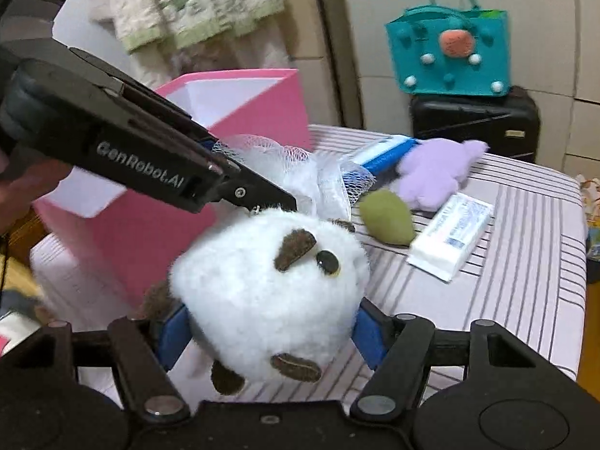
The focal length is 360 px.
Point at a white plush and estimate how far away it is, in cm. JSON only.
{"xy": [269, 291], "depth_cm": 12.2}
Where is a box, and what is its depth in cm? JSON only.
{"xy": [245, 112], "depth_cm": 31.6}
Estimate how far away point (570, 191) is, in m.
0.28
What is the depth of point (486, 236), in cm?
26.5
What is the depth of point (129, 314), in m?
0.29
